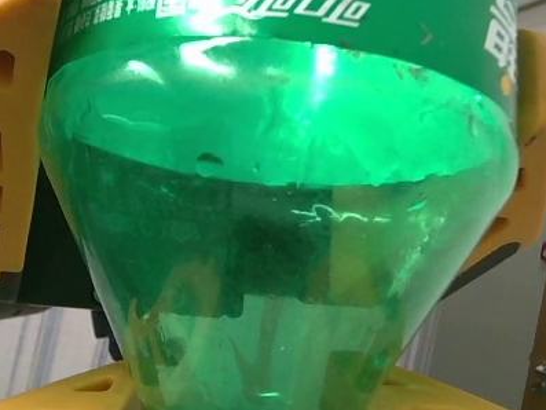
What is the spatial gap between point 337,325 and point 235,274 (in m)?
0.012

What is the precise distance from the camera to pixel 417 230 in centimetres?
5.4

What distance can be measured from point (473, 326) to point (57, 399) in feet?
8.349

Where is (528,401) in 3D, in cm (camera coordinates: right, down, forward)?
(91.4, 70.1, 202.1)

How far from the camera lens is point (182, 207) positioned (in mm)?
52

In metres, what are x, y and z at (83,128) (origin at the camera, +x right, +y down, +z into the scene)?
(-0.020, -0.008, 0.054)

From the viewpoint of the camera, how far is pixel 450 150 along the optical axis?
54mm

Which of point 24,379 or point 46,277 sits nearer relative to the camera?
point 46,277

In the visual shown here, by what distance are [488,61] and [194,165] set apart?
3.2 cm

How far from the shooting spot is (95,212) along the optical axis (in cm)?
5.7

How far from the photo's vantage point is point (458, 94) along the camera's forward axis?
0.176 feet

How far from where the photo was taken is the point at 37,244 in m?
0.115

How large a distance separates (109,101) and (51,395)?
0.149ft

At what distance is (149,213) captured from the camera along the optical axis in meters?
0.053

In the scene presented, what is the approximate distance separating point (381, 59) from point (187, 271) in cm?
2.8

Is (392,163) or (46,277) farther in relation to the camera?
(46,277)

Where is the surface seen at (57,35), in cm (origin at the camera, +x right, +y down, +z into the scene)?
(-2.5, -2.0, 6.0)

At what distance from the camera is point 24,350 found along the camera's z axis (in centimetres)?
67.3

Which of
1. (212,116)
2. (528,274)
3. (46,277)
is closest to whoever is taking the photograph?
(212,116)

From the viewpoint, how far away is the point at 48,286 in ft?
0.387

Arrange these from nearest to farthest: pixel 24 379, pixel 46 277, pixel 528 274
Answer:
pixel 46 277
pixel 24 379
pixel 528 274

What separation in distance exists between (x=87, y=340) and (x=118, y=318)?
0.700 m

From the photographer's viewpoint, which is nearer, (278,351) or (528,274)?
(278,351)
